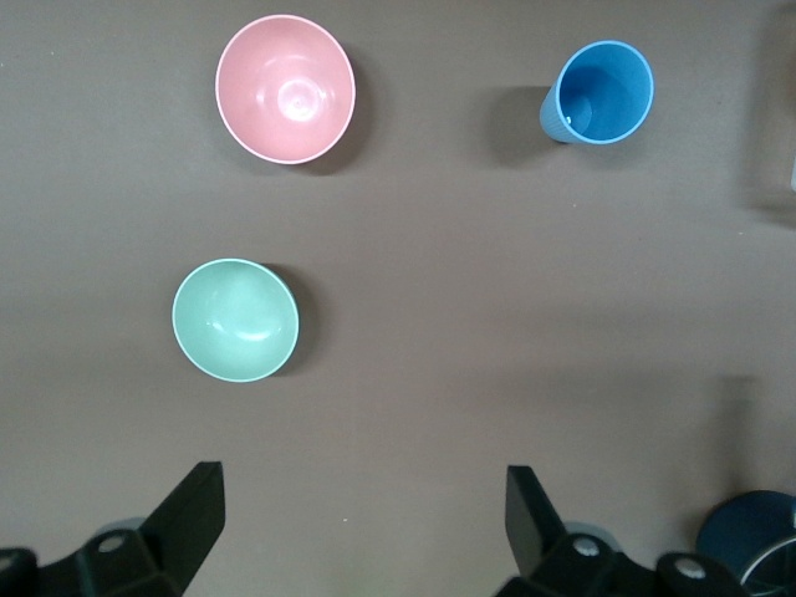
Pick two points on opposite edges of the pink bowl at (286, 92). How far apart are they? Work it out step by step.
True size ≈ 13.6 cm
Edge pixels: (215, 89), (355, 89)
Size in the image = 355 - 215 = 140 px
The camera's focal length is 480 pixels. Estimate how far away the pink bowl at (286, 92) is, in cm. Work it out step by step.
Distance from the camera = focal length × true size / size in the image = 480 × 13.6 / 140 = 46.6 cm
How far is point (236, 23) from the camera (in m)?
0.50
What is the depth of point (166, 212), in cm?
54.3
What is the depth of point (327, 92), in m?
0.50
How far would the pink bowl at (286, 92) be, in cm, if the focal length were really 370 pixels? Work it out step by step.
Distance from the camera = focal length × true size / size in the image = 370 × 13.6 / 140 = 35.9 cm
